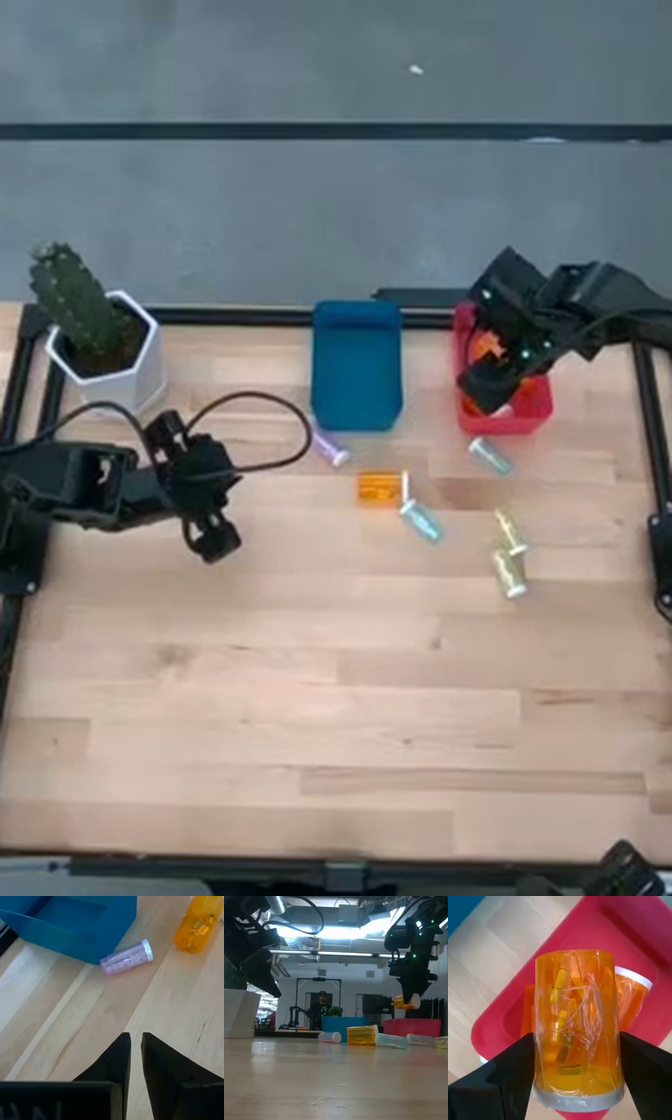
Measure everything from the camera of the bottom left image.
### Compute the distance from the fingertips to the purple vial near (127, 956). Give it in m.
0.158 m.

